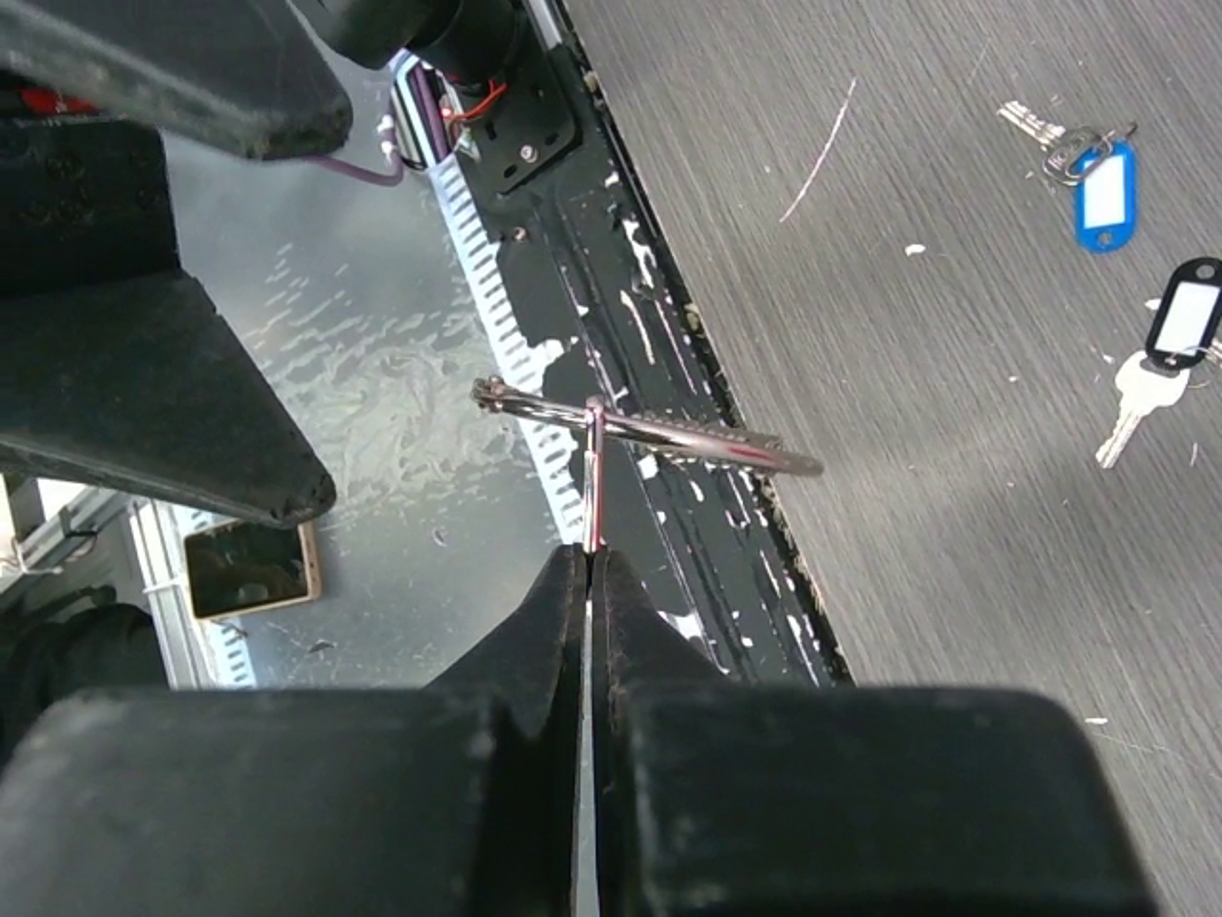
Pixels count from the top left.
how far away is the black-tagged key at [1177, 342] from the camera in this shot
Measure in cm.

31.5 cm

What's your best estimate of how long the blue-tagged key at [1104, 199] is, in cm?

4.8 cm

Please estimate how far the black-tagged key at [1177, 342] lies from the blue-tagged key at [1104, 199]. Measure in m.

0.071 m

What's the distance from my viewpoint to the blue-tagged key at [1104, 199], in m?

0.329 m

